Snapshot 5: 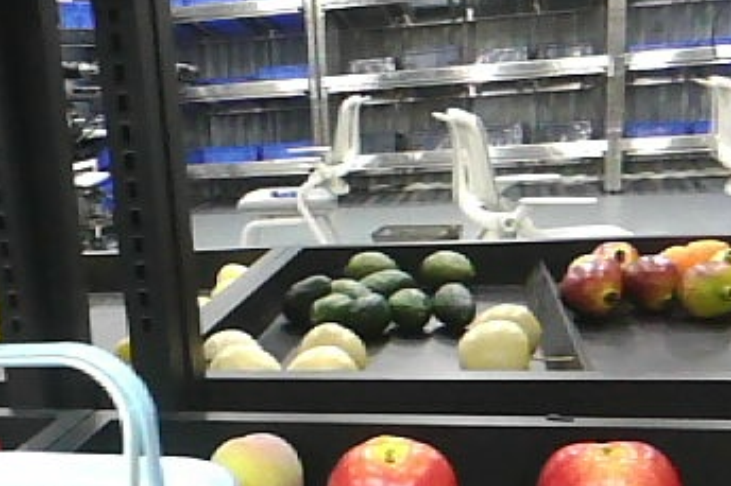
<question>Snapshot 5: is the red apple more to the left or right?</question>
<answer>right</answer>
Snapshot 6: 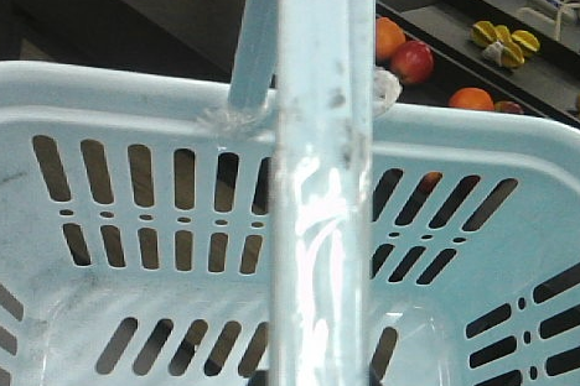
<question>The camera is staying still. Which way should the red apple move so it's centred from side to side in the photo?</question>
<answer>left</answer>
